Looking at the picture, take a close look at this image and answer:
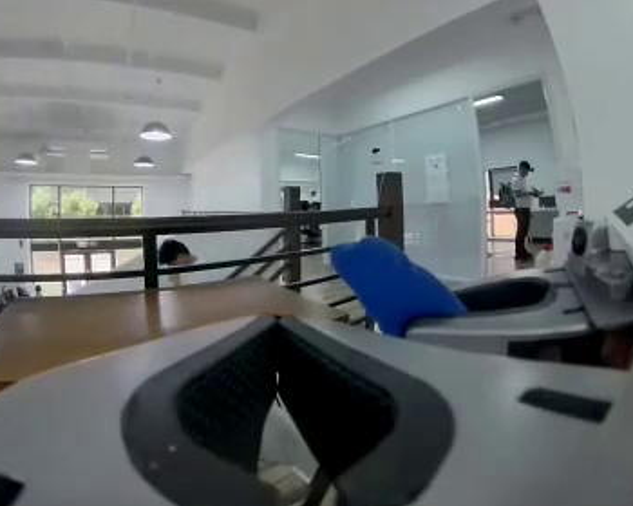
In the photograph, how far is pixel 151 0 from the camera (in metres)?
1.91

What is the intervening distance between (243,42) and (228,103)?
1.04m

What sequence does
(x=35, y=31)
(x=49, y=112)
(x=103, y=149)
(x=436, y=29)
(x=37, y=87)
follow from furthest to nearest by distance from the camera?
1. (x=103, y=149)
2. (x=49, y=112)
3. (x=37, y=87)
4. (x=35, y=31)
5. (x=436, y=29)

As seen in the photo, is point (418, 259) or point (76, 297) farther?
point (418, 259)

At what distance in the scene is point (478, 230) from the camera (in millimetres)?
3257

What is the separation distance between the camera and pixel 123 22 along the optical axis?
6.919ft

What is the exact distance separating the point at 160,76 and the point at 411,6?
4115mm

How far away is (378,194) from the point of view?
1965 mm

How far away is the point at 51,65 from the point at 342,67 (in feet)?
14.55

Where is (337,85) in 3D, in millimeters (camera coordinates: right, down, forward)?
(237, -1517, 2213)

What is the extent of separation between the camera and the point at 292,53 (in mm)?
2462

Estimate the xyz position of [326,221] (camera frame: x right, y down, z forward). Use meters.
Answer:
(0.059, -0.177, 1.557)

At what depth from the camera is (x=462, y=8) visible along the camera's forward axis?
44.93 inches

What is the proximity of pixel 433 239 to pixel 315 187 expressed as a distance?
82.05 inches

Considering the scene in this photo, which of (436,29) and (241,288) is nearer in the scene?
(241,288)

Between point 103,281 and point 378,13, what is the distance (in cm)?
248.3

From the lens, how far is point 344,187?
4753 millimetres

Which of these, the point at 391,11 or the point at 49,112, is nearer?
the point at 391,11

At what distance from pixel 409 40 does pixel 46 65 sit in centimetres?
501.5

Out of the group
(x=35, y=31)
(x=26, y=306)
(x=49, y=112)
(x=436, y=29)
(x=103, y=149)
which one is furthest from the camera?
(x=103, y=149)

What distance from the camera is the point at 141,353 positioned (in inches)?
2.99

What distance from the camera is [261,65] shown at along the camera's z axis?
116.83 inches

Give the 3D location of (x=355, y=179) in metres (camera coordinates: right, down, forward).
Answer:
(0.684, -1.224, 4.557)
